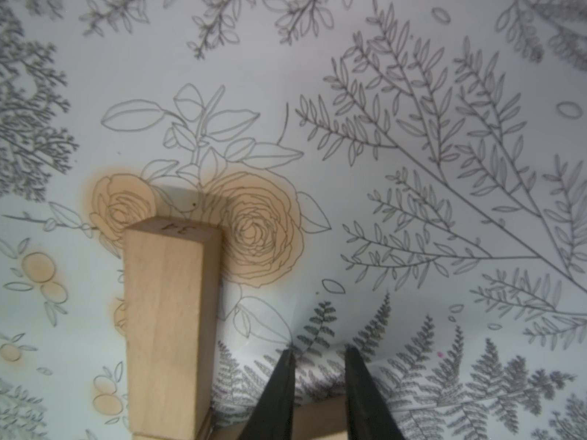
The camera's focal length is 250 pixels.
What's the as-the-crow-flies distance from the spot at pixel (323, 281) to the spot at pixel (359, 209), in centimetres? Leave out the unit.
2.8
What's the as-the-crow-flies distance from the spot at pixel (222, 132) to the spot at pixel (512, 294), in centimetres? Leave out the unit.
11.6
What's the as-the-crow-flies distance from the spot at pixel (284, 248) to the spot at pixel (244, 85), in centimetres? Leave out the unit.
5.1
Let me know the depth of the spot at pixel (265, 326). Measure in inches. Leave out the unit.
3.8
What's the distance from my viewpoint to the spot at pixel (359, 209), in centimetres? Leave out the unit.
8.3
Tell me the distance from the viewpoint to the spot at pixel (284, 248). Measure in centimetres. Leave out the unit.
8.9
